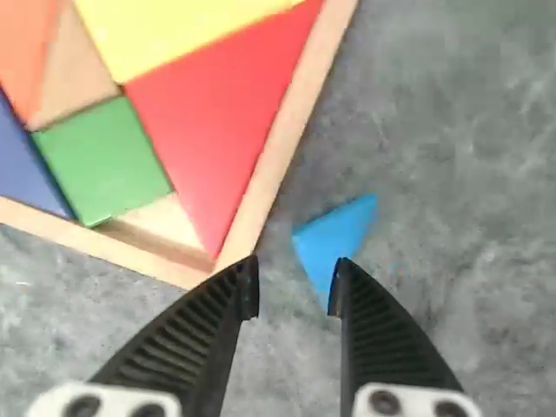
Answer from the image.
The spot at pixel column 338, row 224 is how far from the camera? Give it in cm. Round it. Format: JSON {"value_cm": 14}
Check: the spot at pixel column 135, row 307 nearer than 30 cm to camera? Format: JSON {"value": true}
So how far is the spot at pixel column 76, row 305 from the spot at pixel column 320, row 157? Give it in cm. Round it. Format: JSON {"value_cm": 12}
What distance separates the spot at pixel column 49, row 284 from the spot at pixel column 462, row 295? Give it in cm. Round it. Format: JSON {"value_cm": 16}
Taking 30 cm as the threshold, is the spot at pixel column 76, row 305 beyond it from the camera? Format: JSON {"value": false}
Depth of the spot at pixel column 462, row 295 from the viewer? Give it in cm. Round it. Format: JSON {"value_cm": 15}
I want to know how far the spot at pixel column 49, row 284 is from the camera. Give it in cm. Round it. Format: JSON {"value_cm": 16}
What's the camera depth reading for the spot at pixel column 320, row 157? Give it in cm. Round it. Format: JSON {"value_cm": 14}
